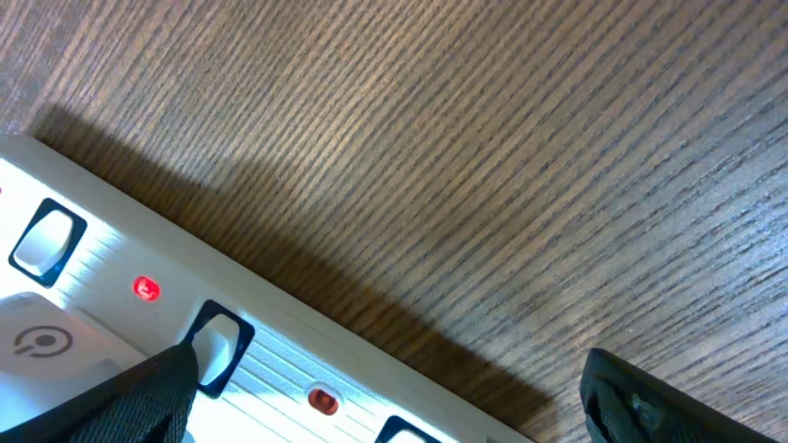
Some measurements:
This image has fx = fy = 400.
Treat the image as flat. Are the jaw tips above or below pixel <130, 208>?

below

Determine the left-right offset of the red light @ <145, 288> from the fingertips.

62mm left

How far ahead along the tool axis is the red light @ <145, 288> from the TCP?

12mm

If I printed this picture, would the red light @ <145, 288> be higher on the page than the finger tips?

yes

